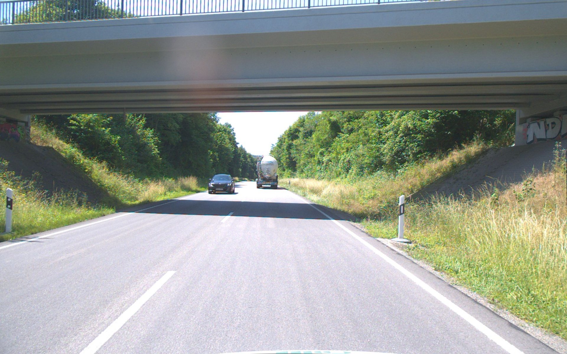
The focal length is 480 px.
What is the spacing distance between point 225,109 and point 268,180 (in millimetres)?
29201

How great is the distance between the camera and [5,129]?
27.1 meters

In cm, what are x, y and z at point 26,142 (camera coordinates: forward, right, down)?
(2964, -1624, -188)

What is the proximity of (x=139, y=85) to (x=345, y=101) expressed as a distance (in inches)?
369

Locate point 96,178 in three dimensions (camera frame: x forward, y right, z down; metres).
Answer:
(30.15, -12.13, 0.23)

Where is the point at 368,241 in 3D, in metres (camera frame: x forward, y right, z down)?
(11.28, 1.90, 1.52)

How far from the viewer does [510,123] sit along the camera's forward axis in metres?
27.4

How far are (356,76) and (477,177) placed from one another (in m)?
7.48

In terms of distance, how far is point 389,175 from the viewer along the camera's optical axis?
109 feet

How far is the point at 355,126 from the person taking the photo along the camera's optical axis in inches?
1913

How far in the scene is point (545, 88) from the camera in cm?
1877

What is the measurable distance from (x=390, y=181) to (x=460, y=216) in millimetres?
15334

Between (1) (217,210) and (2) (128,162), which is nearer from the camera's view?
(1) (217,210)

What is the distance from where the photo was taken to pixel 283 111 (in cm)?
2598

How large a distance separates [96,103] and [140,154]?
58.0 feet

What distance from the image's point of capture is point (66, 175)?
88.0 ft

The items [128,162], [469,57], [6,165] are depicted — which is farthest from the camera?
[128,162]

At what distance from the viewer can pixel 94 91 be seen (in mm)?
20997

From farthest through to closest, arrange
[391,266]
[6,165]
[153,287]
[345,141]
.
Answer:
[345,141] → [6,165] → [391,266] → [153,287]

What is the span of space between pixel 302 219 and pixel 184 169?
2081 inches

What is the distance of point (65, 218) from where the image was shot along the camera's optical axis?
593 inches

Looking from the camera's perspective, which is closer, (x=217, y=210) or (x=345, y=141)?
(x=217, y=210)

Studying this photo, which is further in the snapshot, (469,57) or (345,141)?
(345,141)
